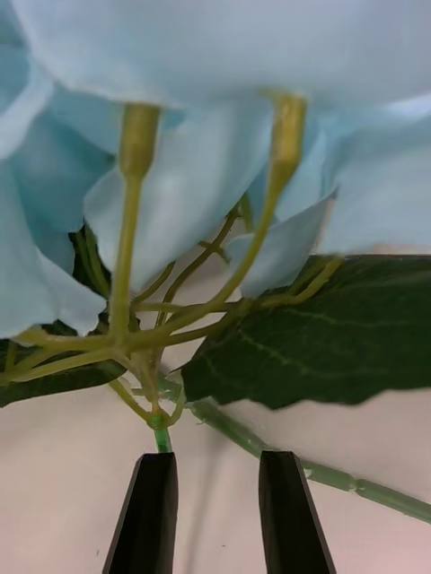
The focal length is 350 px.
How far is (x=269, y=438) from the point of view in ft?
0.400

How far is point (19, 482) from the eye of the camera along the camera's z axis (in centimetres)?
13.9

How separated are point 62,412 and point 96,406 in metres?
0.014

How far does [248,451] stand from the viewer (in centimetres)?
12.4

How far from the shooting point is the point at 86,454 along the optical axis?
5.20 inches

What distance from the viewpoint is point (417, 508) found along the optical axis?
0.401 feet

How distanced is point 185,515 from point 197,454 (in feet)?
0.098

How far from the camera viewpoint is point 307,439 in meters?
0.121

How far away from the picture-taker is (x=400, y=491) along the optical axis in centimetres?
12.3

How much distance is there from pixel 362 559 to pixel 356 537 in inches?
0.43

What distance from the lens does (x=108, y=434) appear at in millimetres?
128

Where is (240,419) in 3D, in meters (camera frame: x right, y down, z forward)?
(0.010, 0.045, 0.121)

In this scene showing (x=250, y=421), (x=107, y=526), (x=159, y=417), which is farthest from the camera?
(x=107, y=526)

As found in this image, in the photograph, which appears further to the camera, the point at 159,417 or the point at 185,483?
the point at 185,483

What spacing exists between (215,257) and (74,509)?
119mm

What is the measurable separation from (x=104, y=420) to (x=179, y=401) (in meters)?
0.031

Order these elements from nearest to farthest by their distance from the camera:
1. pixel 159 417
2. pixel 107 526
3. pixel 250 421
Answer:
pixel 159 417
pixel 250 421
pixel 107 526

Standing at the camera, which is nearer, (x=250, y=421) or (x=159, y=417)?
(x=159, y=417)

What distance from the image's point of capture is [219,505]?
13.3cm

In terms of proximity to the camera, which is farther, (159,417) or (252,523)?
(252,523)

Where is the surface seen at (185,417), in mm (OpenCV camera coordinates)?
(-9, 45, 123)

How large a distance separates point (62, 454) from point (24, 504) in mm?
33

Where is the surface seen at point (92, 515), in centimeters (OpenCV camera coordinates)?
(-4.8, 9.2, 14.1)
